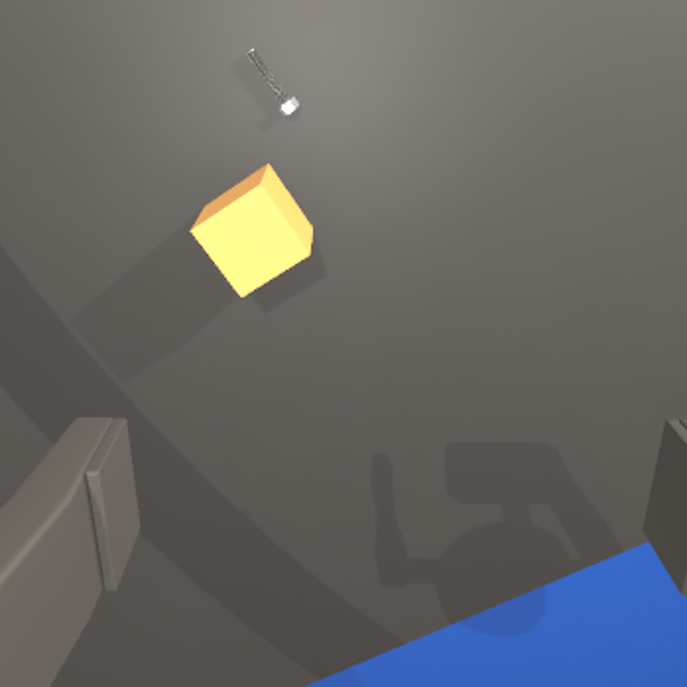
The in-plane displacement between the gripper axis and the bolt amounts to 4.2 centimetres left and 4.0 centimetres up.
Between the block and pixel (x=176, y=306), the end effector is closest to the block.
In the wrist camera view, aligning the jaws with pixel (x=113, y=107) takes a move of 13.4 centimetres left and 2.8 centimetres up.
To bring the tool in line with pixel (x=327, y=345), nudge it left.
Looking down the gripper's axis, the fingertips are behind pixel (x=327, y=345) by 33.3 centimetres.
